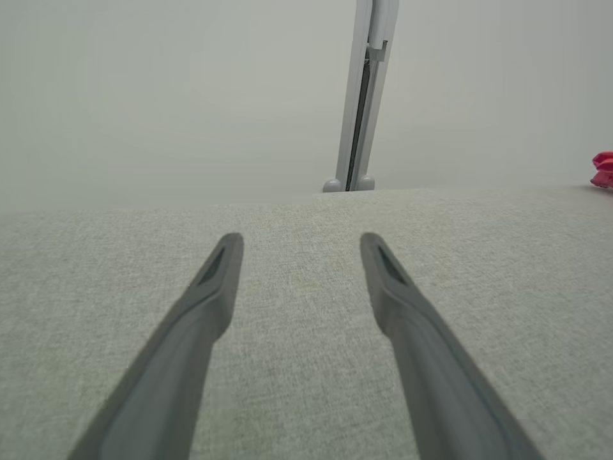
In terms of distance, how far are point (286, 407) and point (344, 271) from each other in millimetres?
91

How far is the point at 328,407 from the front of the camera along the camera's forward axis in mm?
124

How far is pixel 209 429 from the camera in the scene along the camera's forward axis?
0.381ft

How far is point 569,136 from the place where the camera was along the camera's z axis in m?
0.779

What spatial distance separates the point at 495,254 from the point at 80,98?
0.590 meters

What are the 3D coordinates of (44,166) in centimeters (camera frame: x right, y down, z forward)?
(-43.6, -10.6, 50.8)

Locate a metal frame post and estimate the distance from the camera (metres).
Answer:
(363, 96), 0.619 metres

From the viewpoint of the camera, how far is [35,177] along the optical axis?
1.685 ft

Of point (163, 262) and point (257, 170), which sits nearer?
point (163, 262)

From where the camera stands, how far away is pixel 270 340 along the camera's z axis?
0.491 ft

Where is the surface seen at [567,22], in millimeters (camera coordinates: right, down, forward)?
(553, -440, 614)

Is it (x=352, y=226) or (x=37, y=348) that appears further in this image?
(x=352, y=226)

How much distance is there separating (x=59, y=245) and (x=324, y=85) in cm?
48.8

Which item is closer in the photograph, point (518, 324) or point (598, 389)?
point (598, 389)

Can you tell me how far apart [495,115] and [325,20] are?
1.477ft

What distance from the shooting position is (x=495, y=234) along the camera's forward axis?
246 mm

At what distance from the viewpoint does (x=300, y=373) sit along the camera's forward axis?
0.446ft

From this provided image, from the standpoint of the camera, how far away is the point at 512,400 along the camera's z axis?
0.420 feet
